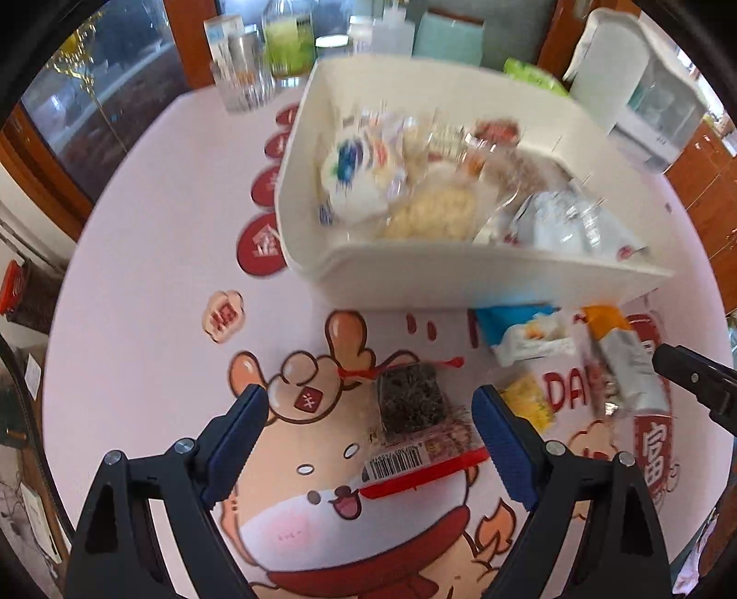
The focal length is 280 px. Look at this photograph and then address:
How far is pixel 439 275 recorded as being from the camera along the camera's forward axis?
136 mm

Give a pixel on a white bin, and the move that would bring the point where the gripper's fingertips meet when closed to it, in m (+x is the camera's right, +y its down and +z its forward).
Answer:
(461, 277), offset (0.048, -0.053, 0.008)

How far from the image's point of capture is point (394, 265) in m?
0.12

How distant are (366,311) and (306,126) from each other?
134mm

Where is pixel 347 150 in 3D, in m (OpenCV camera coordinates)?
(-0.013, -0.109, 0.169)

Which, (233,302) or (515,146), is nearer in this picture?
(233,302)

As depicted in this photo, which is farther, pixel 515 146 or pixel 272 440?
pixel 515 146

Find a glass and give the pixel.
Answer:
(237, 82)

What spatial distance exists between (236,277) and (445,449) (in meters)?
0.19

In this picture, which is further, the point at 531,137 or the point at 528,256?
the point at 531,137

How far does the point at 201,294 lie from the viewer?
0.20m

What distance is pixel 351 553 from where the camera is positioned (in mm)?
134

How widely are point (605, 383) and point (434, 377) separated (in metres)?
0.17

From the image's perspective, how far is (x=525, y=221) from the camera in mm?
155

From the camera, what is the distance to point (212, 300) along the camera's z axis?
0.19m

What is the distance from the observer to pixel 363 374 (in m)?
0.18

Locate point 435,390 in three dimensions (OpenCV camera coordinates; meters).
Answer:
(0.040, 0.045, 0.158)

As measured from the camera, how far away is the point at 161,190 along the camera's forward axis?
241 mm

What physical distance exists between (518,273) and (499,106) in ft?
0.82
